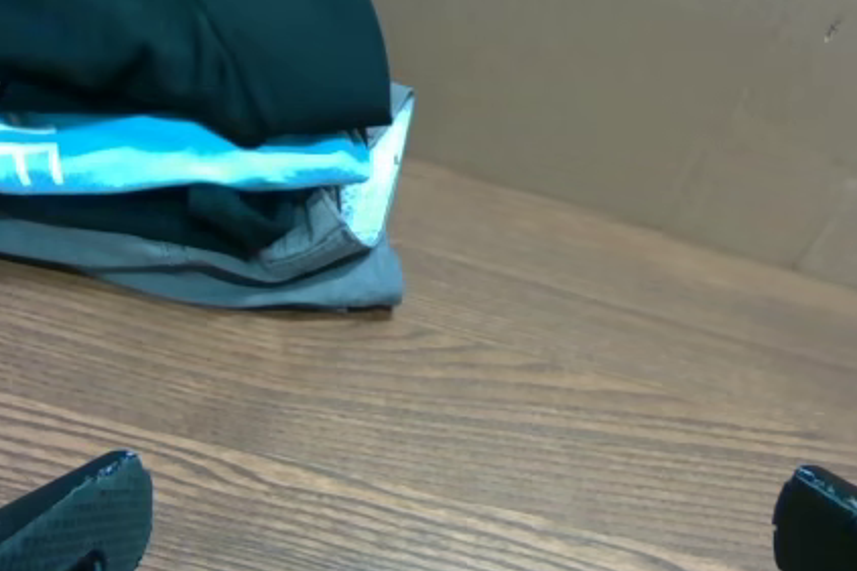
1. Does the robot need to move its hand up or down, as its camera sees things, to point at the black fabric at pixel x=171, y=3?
up
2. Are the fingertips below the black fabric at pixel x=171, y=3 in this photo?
yes
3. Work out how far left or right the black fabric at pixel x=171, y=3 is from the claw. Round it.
left by 14 cm
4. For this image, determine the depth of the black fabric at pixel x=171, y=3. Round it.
about 31 cm
